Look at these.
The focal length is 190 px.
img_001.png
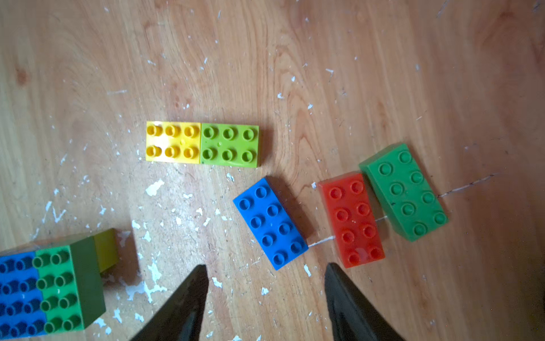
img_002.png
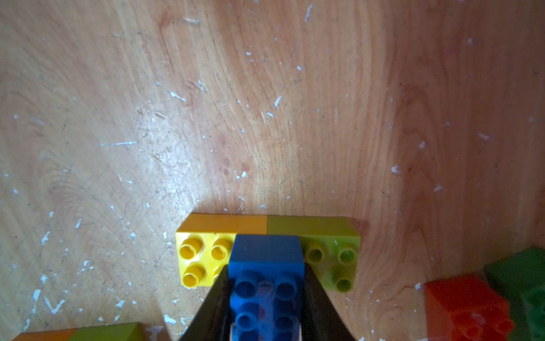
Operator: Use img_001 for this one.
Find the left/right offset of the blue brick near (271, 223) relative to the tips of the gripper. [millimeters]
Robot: right 2
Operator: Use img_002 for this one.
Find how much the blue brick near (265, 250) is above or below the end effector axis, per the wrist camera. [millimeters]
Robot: up 22
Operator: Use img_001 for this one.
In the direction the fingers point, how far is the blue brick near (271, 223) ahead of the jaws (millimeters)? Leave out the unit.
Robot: 58
